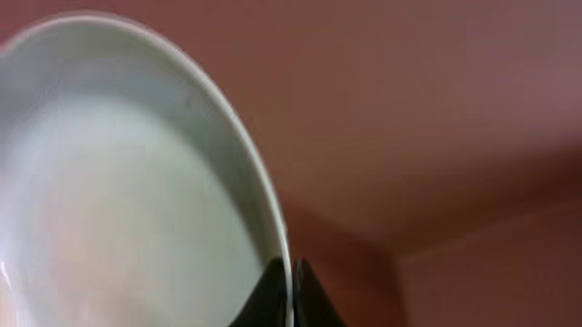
Q1. What depth does the camera see the surface at x=272, y=43 at?
A: 20.5 centimeters
B: 5.7 centimeters
C: 38.8 centimeters
D: 10.8 centimeters
A1. C

Q2. What's farther from the viewpoint: the surface at x=350, y=312 or the raised plate at x=119, y=209?
A: the raised plate at x=119, y=209
B: the surface at x=350, y=312
A2. B

Q3. Give the depth of the surface at x=117, y=137 relative to the camera.
A: 12.5 centimeters
B: 26.5 centimeters
C: 56.3 centimeters
A3. A

Q4. Which of the surface at x=217, y=244 and the surface at x=381, y=252 is at the front, depth-wise?
A: the surface at x=381, y=252
B: the surface at x=217, y=244
A4. B

Q5. In this image, which is closer: the surface at x=329, y=44 or the surface at x=478, y=312?
A: the surface at x=478, y=312
B: the surface at x=329, y=44
A5. B

